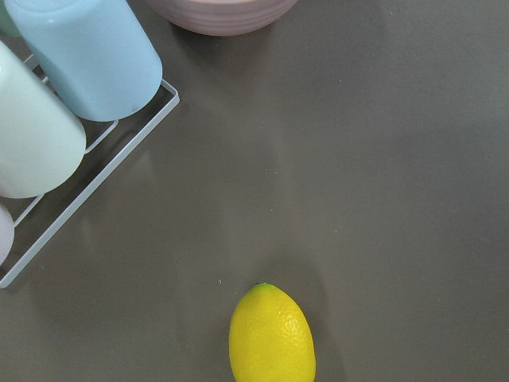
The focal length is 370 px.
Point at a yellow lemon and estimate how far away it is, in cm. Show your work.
Location: (271, 340)
Opposite edges: (230, 332), (310, 332)
Apparent size = 310 - 230 = 80 px
Real size ≈ 6.1 cm
Depth = focal length * real size / apparent size = 370 * 6.1 / 80 = 28.2 cm
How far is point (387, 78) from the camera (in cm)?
38.2
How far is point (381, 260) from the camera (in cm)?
33.8
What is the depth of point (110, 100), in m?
0.248
